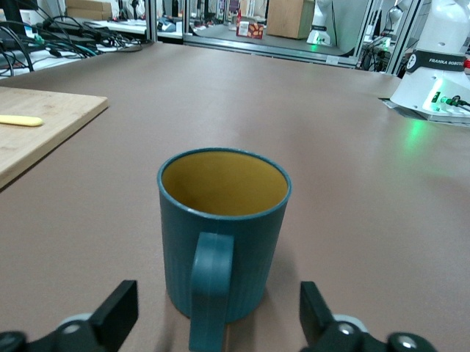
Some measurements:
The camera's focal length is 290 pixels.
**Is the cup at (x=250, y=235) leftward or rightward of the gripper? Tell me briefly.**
Relative to the gripper, the cup at (x=250, y=235) is on the right.

